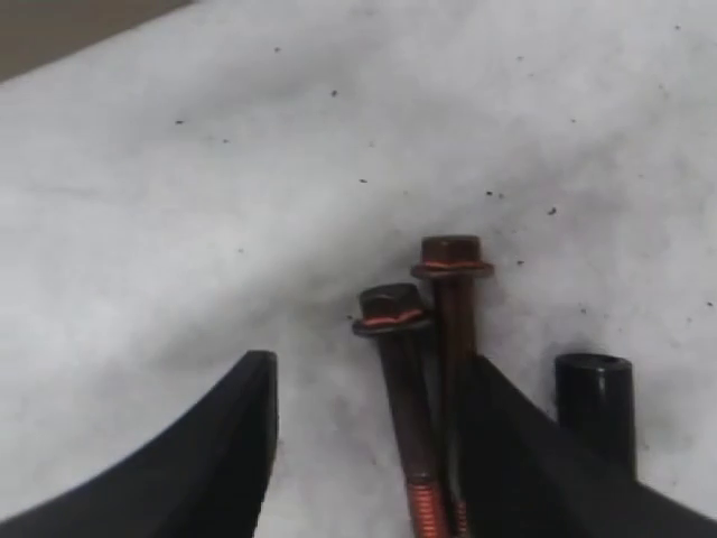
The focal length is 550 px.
Pixel <212, 488> and pixel <673, 57>: which is further from the camera?
Answer: Pixel <673, 57>.
Estimate the camera's range to the black sleeve at pixel <594, 395>.
Answer: 5.3 inches from the camera.
Estimate the true distance between pixel <446, 493> and the black sleeve at pixel <594, 395>.
Answer: I'd say 1.7 inches.
From the camera's point of view, is pixel <587, 512> or pixel <401, 65> farther away?
Answer: Pixel <401, 65> lies farther out.
Pixel <401, 65> and pixel <499, 147>: distance?
Answer: They're about 1.3 inches apart.
What depth does the camera see pixel <446, 493> at?
Answer: Approximately 5.5 inches.
Estimate the camera's range to pixel <672, 358>.
Answer: The depth is 5.9 inches.
